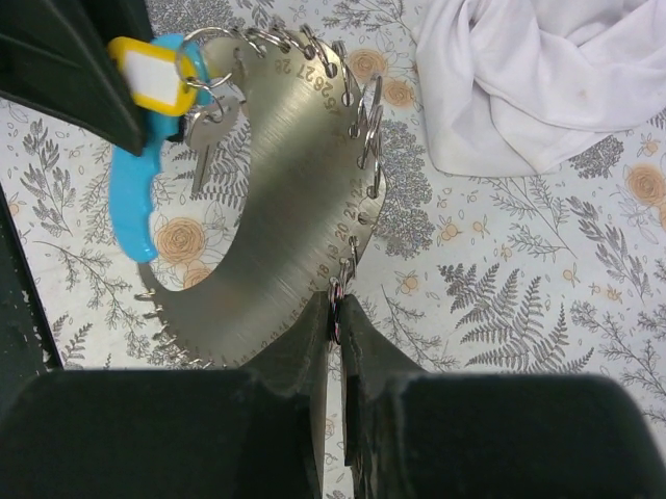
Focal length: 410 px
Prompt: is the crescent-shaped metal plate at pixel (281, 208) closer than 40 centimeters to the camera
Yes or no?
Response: Yes

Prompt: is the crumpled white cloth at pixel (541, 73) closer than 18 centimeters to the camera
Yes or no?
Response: No

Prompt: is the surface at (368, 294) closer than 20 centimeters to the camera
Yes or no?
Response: No

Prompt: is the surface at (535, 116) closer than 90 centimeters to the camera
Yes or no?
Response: Yes

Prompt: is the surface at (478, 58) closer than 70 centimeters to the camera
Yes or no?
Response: Yes

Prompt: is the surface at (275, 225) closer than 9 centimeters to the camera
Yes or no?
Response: No

